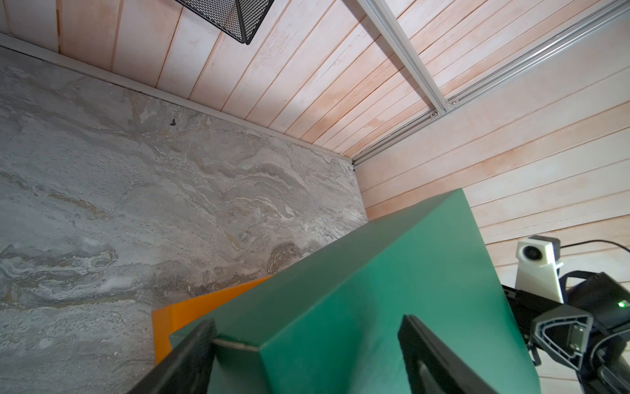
How much reach is still needed along the approach axis to get level with the orange box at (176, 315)? 4.3 in.
